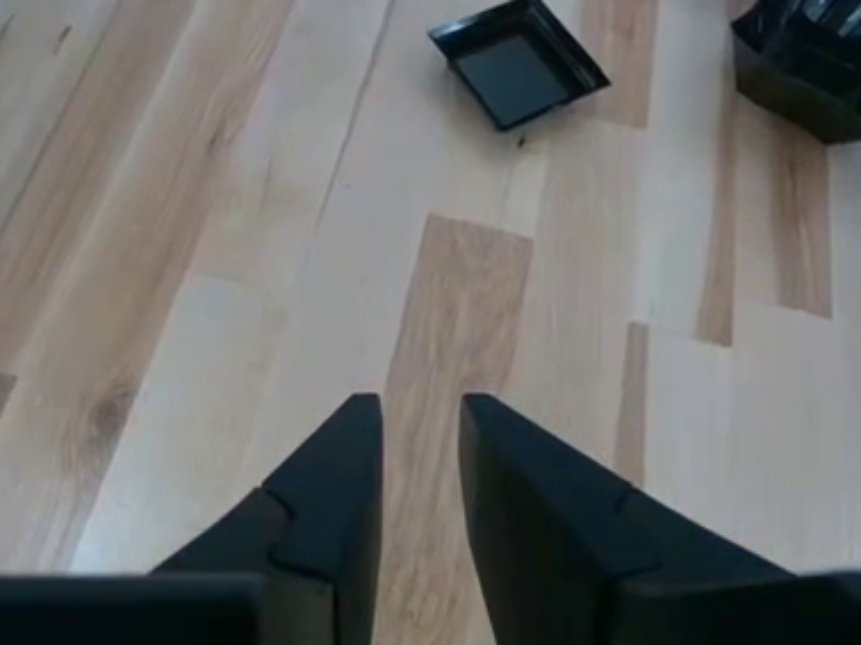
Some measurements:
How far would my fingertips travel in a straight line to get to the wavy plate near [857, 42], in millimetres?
352
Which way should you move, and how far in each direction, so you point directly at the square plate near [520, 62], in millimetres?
right 65, up 44
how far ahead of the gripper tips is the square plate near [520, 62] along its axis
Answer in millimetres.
268
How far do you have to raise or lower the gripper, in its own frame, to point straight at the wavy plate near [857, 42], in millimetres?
up 54
